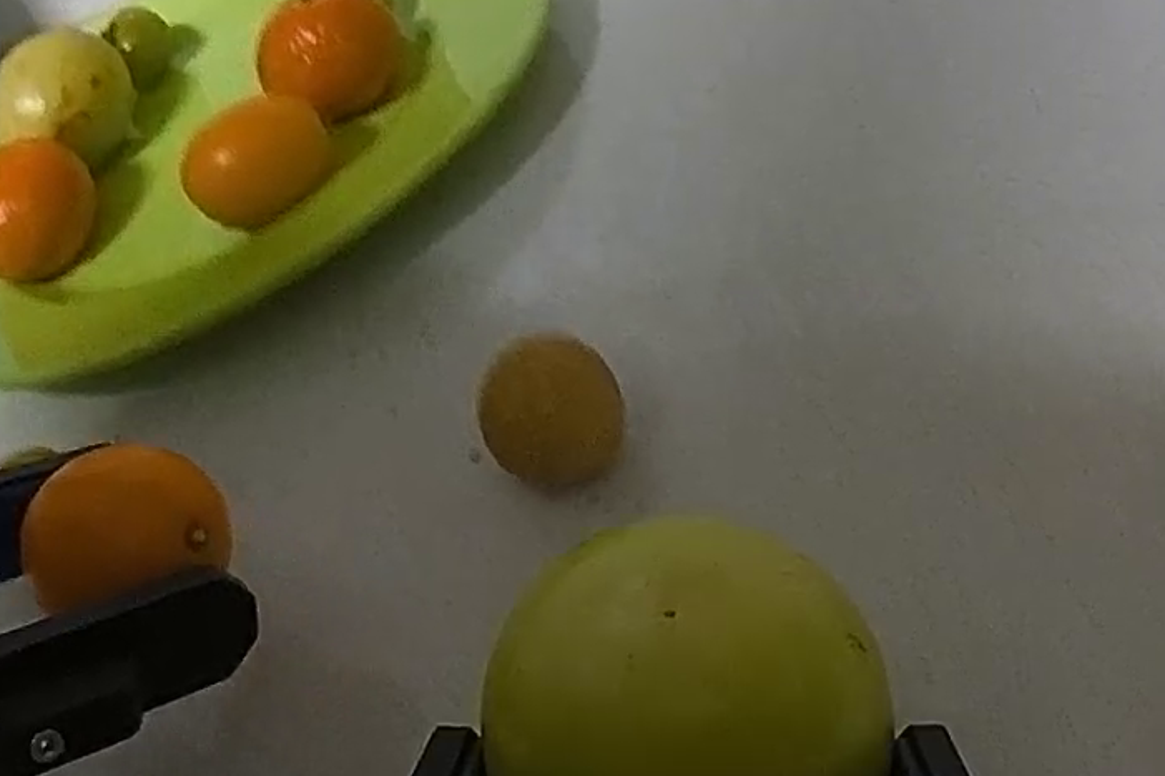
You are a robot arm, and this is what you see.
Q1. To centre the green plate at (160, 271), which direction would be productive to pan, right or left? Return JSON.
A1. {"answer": "left"}

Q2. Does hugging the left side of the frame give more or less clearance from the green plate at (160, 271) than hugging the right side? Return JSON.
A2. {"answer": "less"}

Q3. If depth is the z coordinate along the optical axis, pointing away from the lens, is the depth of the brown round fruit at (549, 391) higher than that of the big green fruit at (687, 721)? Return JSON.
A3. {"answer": "yes"}

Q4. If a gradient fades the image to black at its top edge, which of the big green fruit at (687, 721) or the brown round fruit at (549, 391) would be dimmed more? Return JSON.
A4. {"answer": "the brown round fruit"}

